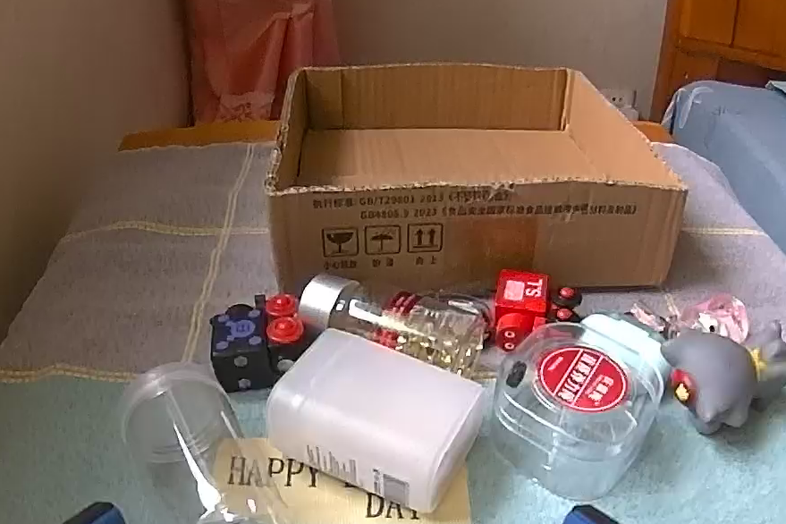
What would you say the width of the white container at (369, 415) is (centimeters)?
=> 9 centimeters wide.
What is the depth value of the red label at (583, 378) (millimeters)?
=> Roughly 293 millimeters.
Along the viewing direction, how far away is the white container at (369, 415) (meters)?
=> 0.28 meters or so.
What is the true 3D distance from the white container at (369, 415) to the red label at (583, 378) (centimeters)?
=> Just about 10 centimeters.
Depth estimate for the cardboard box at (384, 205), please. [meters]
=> Its depth is about 0.36 meters.
